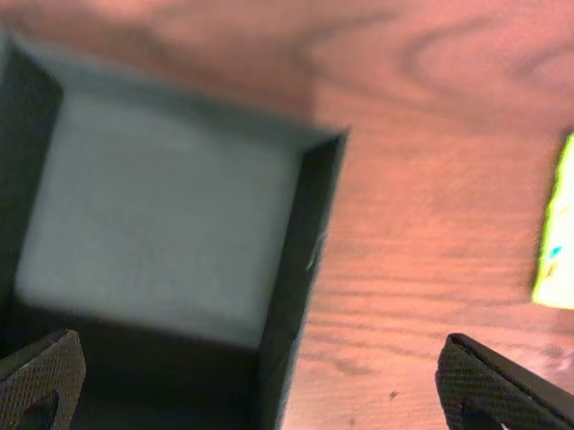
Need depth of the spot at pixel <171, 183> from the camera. ~269 mm
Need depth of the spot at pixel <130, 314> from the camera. ~263 mm
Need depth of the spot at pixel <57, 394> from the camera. ~81 mm
